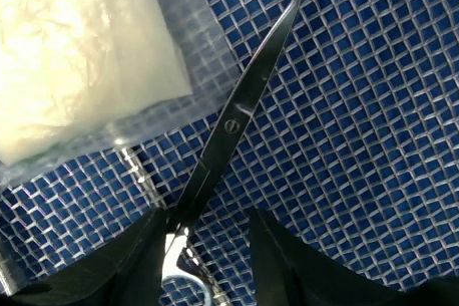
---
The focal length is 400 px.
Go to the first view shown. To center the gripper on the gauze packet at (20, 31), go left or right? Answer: Left.
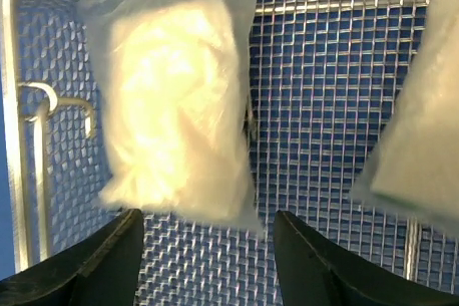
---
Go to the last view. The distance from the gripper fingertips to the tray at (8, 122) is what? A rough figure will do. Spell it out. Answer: Four inches.
